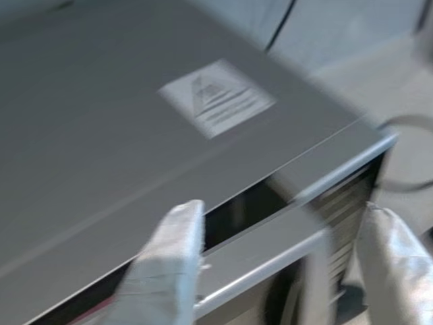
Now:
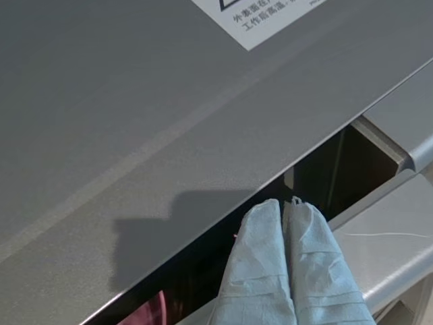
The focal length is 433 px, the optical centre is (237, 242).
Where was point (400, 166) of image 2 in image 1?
[292, 200]
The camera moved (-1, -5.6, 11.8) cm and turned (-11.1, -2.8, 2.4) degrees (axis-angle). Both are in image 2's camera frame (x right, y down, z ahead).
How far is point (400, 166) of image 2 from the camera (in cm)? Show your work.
Same point in image 1: (292, 200)
Lens distortion: small
Without the rotation = (292, 200) rotated by (11.1, 2.8, -2.4) degrees = (313, 109)
Shift in x = 313 − 400 = -87 px
Pixels from centre = 313 − 237 = 76 px
Depth = (focal length × move right − pixels from centre × move ahead) ÷ shift = (433 × (-1) − 76 × 11.8) ÷ (-87) = (-433 − 896.8) ÷ (-87) = -1329.8 ÷ (-87) = 15.3 cm
